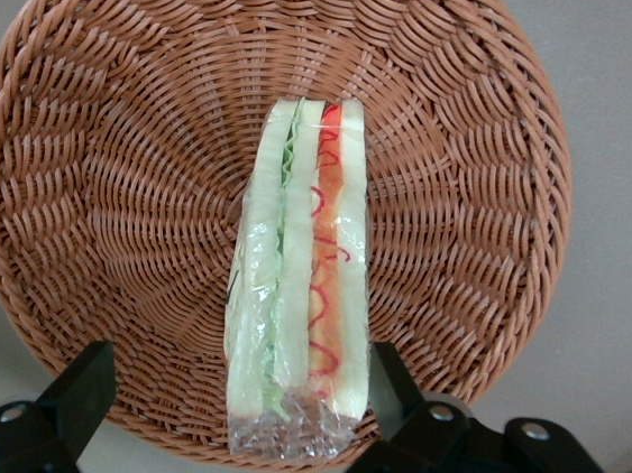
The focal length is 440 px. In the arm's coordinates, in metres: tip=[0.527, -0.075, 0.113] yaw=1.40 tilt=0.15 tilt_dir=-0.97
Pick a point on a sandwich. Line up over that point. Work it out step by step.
Sandwich: pixel (303, 260)
Where the gripper would land: (245, 348)
Offset right in the picture ≈ 0.021 m
Offset up in the picture ≈ 0.032 m
Picture right, in the arm's axes = (cos(yaw), sin(yaw)) = (cos(1.40), sin(1.40)) = (0.170, 0.985)
Picture up, in the arm's axes = (-sin(yaw), cos(yaw)) = (-0.985, 0.170)
Move = offset right · picture right + offset up · picture up = 0.021 · (0.170, 0.985) + 0.032 · (-0.985, 0.170) = (-0.028, 0.026) m
New position = tip + move = (0.527, -0.075) + (-0.028, 0.026) = (0.499, -0.049) m
Length of the move = √((-0.028)² + 0.026²) = 0.038 m
Already lined up (within 0.02 m)? 0.038 ≥ 0.02, so no
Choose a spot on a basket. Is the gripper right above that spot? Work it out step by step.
Basket: pixel (119, 159)
Where the gripper would land: (245, 348)
Offset right in the picture ≈ -0.090 m
Offset up in the picture ≈ 0.056 m
Picture right, in the arm's axes = (cos(yaw), sin(yaw)) = (cos(1.40), sin(1.40)) = (0.170, 0.985)
Picture up, in the arm's axes = (-sin(yaw), cos(yaw)) = (-0.985, 0.170)
Move = offset right · picture right + offset up · picture up = -0.090 · (0.170, 0.985) + 0.056 · (-0.985, 0.170) = (-0.070, -0.079) m
New position = tip + move = (0.527, -0.075) + (-0.070, -0.079) = (0.457, -0.154) m
Length of the move = √((-0.070)² + (-0.079)²) = 0.106 m
Lined up (within 0.02 m)? 0.106 ≥ 0.02, so no
